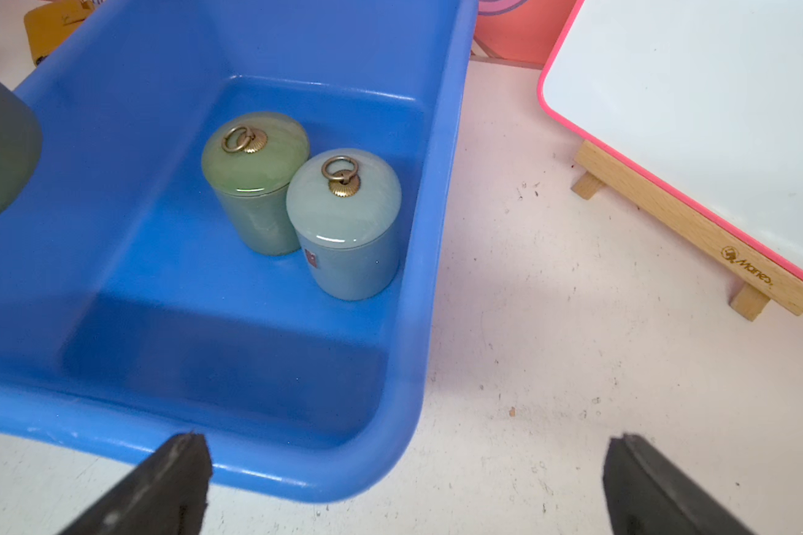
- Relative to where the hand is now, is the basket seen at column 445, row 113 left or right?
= right
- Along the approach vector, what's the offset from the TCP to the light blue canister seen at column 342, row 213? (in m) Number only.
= 0.186
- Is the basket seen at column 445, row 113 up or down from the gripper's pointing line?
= up
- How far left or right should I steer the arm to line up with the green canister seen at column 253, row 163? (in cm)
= left 11.9
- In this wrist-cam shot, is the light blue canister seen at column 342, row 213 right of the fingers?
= no
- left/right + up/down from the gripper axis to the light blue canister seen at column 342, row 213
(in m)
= left 0.052, down 0.029
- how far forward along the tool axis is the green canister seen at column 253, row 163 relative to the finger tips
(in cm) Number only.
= 21.9
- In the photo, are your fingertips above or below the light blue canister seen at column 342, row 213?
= below
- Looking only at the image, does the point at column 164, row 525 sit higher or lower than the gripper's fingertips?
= lower
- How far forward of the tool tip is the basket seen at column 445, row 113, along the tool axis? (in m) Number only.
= 0.224
